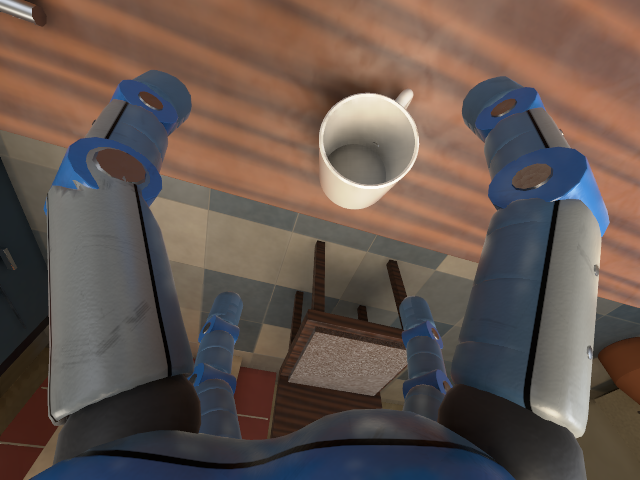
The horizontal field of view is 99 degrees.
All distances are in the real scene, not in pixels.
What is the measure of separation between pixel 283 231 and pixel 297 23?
1170mm

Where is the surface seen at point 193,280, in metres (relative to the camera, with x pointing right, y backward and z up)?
(-0.764, -1.640, -0.245)

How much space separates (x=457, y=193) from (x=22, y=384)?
9.906 ft

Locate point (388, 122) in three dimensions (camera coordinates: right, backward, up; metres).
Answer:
(0.064, -0.255, 0.110)

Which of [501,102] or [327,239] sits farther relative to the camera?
[327,239]

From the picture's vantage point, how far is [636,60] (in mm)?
261

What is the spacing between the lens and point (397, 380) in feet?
7.834

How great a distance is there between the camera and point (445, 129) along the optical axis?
0.304m

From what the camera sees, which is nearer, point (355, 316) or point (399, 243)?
point (399, 243)

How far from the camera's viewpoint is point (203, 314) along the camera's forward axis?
1.849 metres

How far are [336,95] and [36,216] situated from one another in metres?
1.809

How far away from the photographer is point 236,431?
0.320 ft

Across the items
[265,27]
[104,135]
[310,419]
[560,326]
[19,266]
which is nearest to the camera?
[560,326]

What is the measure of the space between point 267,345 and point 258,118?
2036 mm

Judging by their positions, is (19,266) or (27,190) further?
(19,266)

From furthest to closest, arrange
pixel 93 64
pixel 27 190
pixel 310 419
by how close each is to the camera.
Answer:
pixel 27 190, pixel 310 419, pixel 93 64

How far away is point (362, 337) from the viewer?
1.064 metres

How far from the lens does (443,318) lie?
182.3cm

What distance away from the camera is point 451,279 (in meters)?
1.590

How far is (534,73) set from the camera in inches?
10.61

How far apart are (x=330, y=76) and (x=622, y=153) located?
0.351 m

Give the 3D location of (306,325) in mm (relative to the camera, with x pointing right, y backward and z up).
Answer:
(-52, -1036, -326)

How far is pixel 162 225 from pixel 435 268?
1.486m
